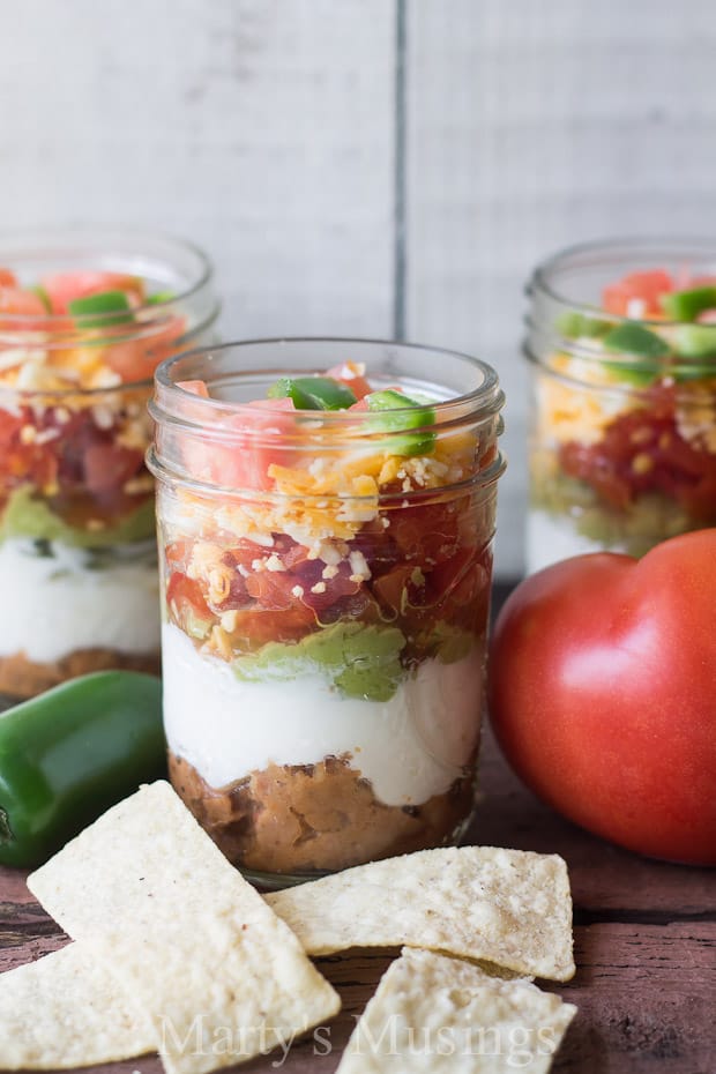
Is the glass jar with layered dip seen at column 326, row 594's width bigger than 0.028 m? Reply YES or NO.
YES
Next: overall length of the glass jar with layered dip seen at column 326, row 594. Give it in m.
0.102
How wide does the hand have to open to take the chopped tomato piece seen at column 244, row 447, in m?
0.015
What is the real-world size of the jar rim seen at column 335, row 416 at its longest, in m?
0.066
What is the true length of the chopped tomato piece seen at column 244, row 447, not its size in pixels, in m?
0.023
